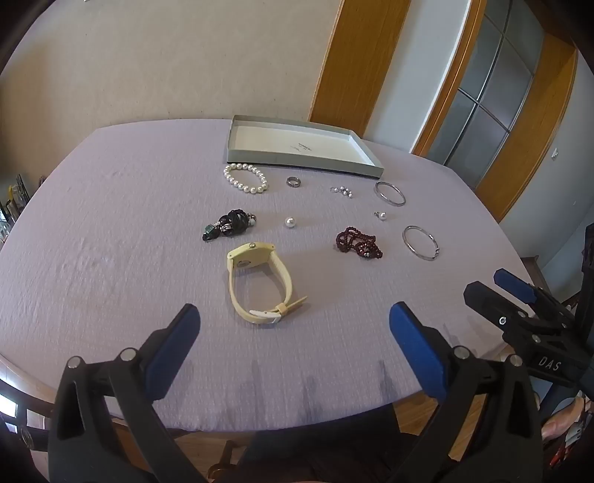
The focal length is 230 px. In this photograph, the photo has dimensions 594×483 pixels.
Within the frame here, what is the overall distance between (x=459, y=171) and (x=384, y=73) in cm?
96.1

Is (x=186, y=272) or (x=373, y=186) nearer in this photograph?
(x=186, y=272)

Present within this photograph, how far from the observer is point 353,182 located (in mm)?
393

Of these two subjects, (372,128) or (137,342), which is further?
(372,128)

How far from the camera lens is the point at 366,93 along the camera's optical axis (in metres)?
0.474

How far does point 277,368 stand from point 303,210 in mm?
207

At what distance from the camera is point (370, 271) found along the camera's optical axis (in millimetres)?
265

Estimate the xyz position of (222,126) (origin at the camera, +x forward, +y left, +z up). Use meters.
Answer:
(0.458, 0.169, 0.271)

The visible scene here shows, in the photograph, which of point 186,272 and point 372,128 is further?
point 372,128

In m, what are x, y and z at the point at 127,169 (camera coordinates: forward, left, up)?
(0.298, 0.291, 0.127)

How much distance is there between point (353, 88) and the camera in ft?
1.524

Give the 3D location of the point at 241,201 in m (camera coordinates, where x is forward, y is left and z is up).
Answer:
(0.297, 0.073, 0.056)

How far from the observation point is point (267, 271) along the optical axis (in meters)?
0.234

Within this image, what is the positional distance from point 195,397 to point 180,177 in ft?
0.974

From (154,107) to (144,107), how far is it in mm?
33

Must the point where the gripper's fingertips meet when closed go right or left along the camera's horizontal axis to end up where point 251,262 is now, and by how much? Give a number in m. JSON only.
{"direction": "left", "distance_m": 0.042}

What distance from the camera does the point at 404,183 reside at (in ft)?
1.474

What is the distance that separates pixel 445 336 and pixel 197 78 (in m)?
0.689

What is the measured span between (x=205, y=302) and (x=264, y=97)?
0.502m

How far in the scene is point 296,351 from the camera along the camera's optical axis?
185 mm

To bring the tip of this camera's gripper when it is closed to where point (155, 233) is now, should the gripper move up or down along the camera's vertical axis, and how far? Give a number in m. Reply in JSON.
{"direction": "up", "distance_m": 0.047}

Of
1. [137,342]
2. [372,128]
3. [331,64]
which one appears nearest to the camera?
[137,342]

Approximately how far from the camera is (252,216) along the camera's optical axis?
0.899 ft

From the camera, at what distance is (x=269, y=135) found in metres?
0.453

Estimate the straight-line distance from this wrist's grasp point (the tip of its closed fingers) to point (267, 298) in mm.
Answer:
89

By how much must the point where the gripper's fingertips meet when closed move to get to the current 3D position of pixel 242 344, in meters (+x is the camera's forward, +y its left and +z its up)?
(0.049, 0.046, -0.052)

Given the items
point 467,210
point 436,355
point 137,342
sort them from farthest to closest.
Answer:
1. point 467,210
2. point 137,342
3. point 436,355
